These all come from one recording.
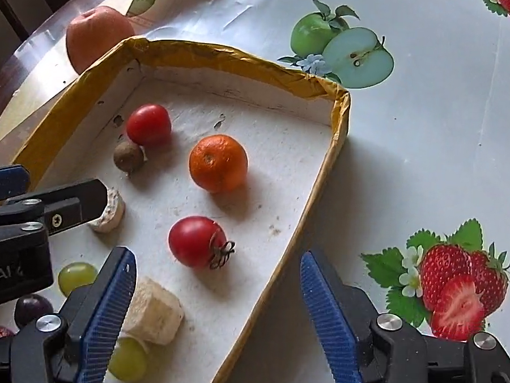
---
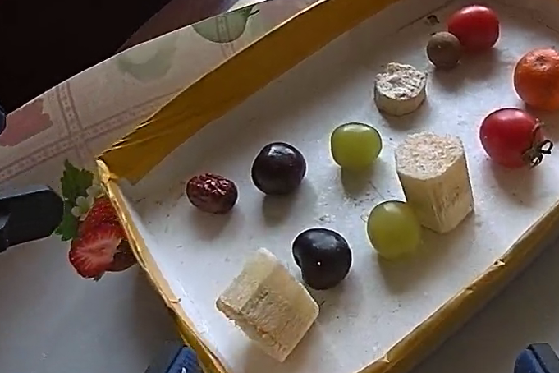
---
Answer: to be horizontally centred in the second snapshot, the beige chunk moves left.
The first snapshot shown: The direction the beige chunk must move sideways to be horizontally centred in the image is right.
